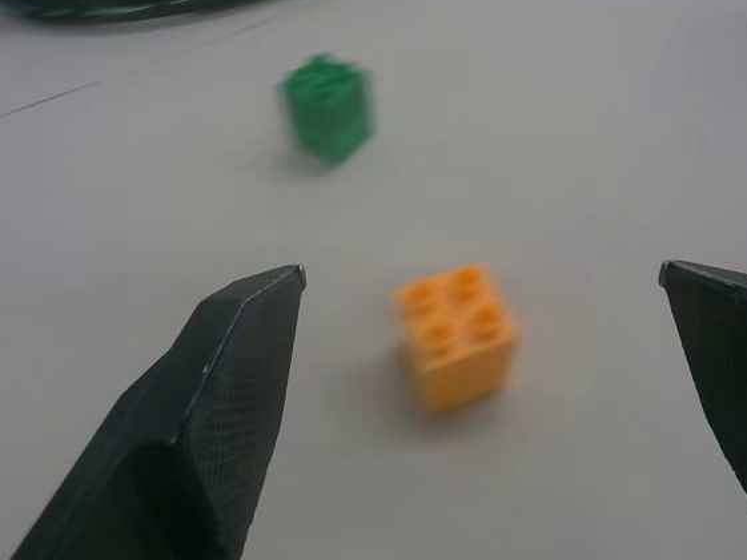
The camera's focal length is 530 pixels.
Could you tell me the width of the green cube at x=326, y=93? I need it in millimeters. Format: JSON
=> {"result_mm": 36}
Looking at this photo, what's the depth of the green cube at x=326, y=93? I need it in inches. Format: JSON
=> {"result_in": 8.9}
